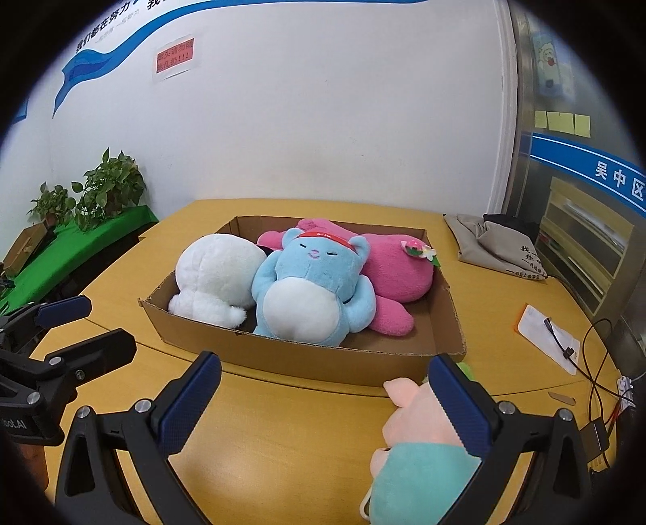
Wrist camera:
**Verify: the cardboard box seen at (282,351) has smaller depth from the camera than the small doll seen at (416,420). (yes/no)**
No

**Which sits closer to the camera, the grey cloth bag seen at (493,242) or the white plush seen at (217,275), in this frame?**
I'd say the white plush.

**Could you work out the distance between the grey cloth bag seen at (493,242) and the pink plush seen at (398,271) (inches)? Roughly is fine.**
That's roughly 16 inches.

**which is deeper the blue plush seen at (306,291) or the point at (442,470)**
That would be the blue plush seen at (306,291).

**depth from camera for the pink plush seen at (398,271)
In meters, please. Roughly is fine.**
Around 0.40 meters.

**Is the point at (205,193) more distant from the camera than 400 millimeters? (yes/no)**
Yes

